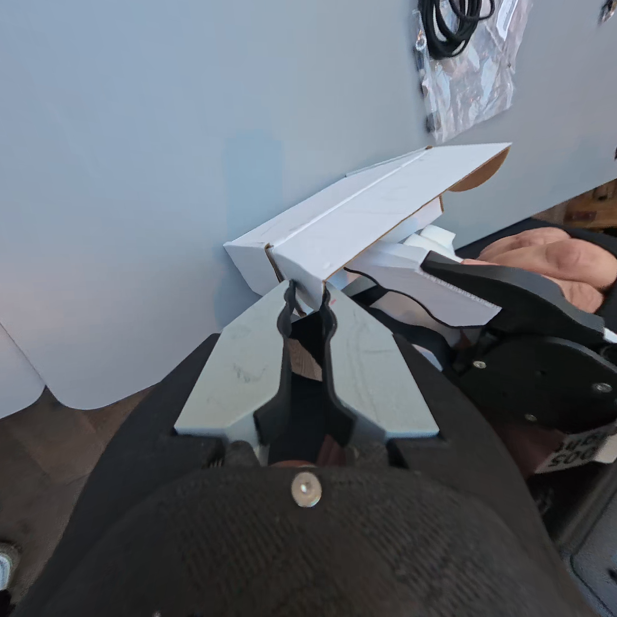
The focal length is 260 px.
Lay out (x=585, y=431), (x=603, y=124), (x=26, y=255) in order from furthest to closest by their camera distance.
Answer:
(x=603, y=124) > (x=26, y=255) > (x=585, y=431)

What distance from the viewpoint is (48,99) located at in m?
0.16

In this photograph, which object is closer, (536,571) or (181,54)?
(536,571)

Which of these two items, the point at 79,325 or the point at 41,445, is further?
the point at 41,445

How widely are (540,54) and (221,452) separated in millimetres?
656

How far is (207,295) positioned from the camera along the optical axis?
237mm

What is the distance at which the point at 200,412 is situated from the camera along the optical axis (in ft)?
0.22

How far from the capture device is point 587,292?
12.1 cm

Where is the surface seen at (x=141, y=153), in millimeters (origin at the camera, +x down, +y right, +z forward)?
(-114, -123, 191)

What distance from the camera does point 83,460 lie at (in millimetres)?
869

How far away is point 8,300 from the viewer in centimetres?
17.3

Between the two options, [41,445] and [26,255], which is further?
[41,445]

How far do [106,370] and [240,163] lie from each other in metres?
0.21

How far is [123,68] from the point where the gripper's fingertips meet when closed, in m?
0.20

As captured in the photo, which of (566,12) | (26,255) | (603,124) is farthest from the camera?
(603,124)

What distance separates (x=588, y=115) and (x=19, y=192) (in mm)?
883

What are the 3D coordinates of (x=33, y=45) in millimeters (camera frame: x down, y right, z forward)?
(-156, -164, 154)

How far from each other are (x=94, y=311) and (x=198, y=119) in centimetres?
16.9

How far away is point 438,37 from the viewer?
0.29m

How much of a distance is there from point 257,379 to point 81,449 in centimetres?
116.3

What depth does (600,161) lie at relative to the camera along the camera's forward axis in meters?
0.60

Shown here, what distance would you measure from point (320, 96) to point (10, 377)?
0.34 m

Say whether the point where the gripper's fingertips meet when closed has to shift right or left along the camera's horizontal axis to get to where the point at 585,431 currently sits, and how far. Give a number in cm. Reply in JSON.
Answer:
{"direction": "right", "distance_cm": 13.7}

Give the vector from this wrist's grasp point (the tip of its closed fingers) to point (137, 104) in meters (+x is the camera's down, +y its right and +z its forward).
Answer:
(-0.129, -0.121, 0.031)

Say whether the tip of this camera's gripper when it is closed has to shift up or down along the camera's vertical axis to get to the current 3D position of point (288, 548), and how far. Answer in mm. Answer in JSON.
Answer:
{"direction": "down", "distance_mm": 55}

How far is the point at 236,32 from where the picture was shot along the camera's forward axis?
202 millimetres

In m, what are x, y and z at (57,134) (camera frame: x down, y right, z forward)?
(-0.113, -0.163, 0.168)
